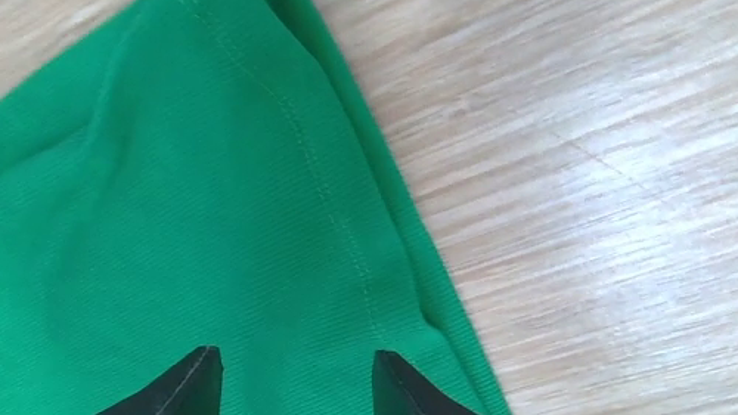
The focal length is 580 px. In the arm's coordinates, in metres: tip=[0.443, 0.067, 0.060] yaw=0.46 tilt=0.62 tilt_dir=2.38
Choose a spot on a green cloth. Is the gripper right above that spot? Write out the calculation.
Green cloth: at (188, 183)
Going straight down, the gripper lands at: (324, 312)
Error right in the image ≈ -0.044 m
Error up in the image ≈ 0.040 m
Image right, in the arm's axes = (cos(yaw), sin(yaw)) = (cos(0.46), sin(0.46)) = (0.896, 0.444)
Image up, in the arm's axes = (-sin(yaw), cos(yaw)) = (-0.444, 0.896)
Move = error right · image right + error up · image up = -0.044 · (0.896, 0.444) + 0.040 · (-0.444, 0.896) = (-0.057, 0.016) m
New position = tip + move = (0.443, 0.067) + (-0.057, 0.016) = (0.386, 0.083) m
Length of the move = √((-0.057)² + 0.016²) = 0.059 m
Lined up (within 0.02 m)? 0.059 ≥ 0.02, so no
